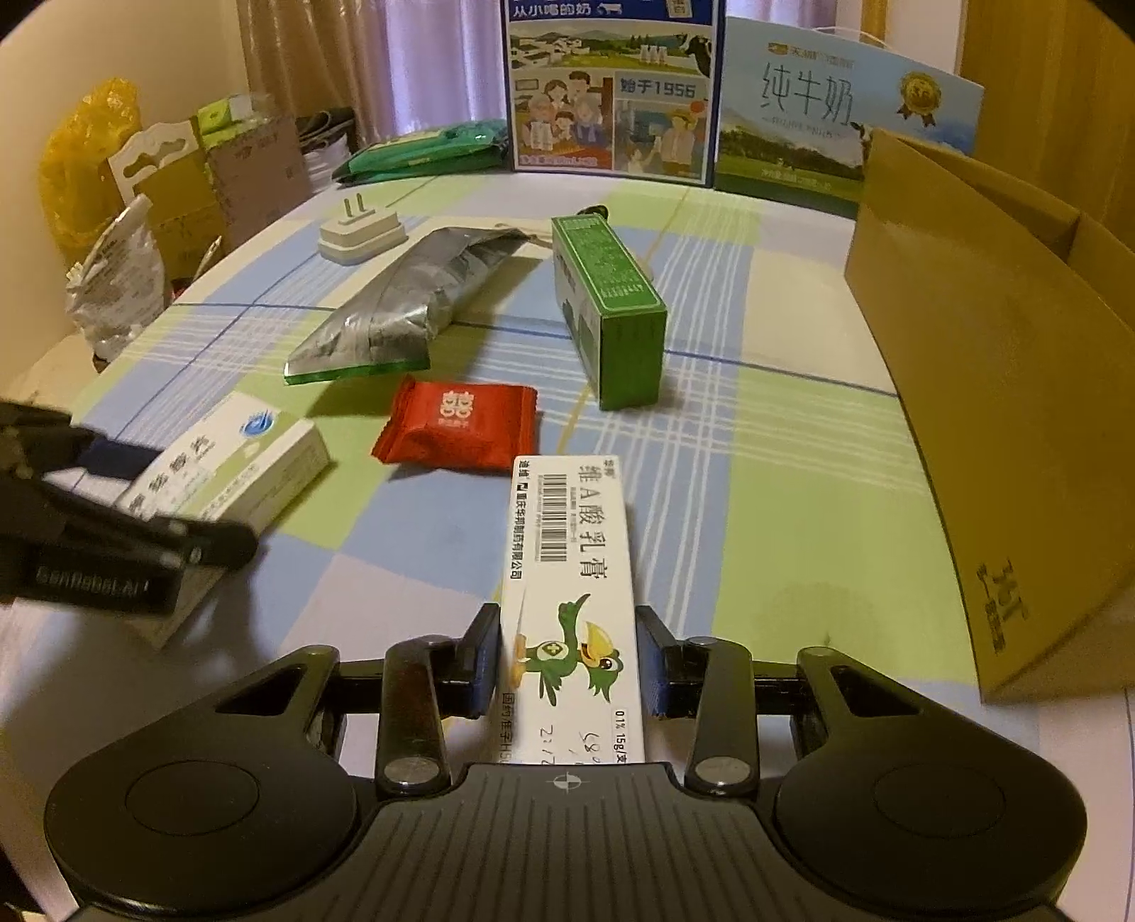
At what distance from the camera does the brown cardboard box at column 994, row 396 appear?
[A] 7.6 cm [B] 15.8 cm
[B]
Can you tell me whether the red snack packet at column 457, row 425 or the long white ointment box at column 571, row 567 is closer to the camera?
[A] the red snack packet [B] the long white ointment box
[B]
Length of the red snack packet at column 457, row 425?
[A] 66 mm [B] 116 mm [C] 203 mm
[A]
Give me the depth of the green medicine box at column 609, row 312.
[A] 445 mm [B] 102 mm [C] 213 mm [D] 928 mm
[C]
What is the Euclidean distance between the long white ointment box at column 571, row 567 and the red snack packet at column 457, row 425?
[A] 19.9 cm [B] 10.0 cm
[B]
